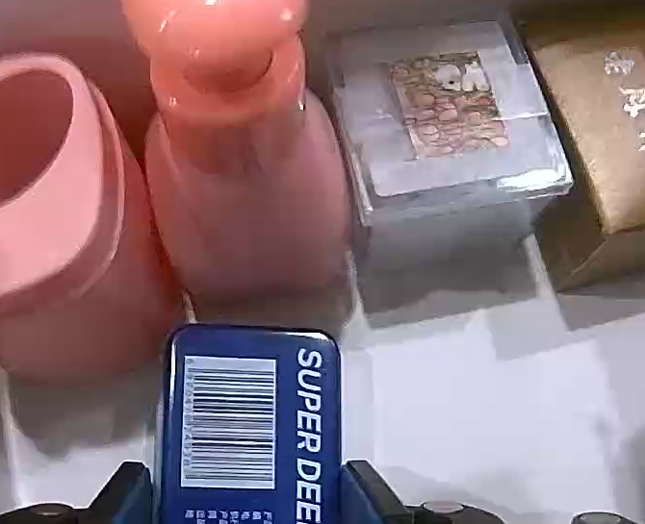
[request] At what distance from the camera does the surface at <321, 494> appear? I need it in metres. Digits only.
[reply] 0.132
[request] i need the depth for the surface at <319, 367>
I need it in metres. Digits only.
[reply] 0.141
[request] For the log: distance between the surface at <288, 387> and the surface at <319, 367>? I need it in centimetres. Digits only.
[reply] 0.7
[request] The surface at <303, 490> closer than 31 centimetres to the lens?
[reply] yes
